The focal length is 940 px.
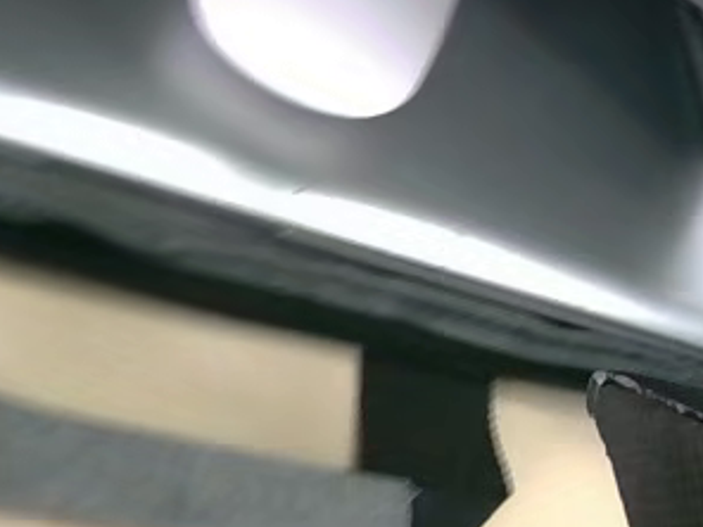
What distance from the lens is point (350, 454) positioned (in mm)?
187

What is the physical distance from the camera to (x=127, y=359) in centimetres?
17.4

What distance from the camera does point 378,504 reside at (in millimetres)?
183

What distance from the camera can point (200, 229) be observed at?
0.173m

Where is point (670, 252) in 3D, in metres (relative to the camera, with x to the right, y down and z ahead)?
(0.070, -0.002, 0.220)

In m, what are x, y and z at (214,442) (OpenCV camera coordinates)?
(-0.026, 0.034, 0.174)

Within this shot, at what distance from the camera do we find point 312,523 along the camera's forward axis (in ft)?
0.576

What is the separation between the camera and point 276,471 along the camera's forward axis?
177 mm

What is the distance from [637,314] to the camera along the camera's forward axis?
205 mm

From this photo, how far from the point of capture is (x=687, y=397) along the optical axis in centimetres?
9.1

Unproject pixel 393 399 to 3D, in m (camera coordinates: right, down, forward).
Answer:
(0.008, 0.029, 0.196)

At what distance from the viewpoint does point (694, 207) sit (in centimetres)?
23.3
